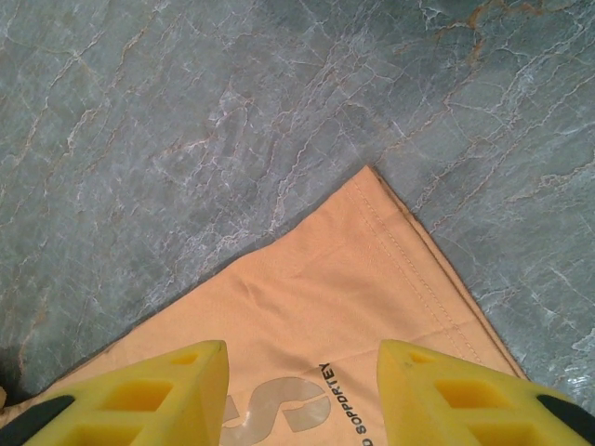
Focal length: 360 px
Question: Which is more close to camera, the point at (369, 323) or the point at (400, 373)?
1) the point at (400, 373)
2) the point at (369, 323)
Answer: 1) the point at (400, 373)

Question: What's the distance between the point at (313, 327) and the point at (353, 349)?
1) 1 inch
2) 2 inches
Answer: 1) 1 inch

Question: how far away is the point at (313, 327) from the camera in this shot
1) 2 inches
2) 4 inches
3) 9 inches
Answer: 3) 9 inches

Question: From the camera's point of view, is the point at (235, 124) or the point at (63, 32) farther away?
1) the point at (63, 32)
2) the point at (235, 124)
Answer: 1) the point at (63, 32)

Question: How far is the point at (279, 244) from where the picture was taken?
1) 6 inches
2) 9 inches
Answer: 2) 9 inches

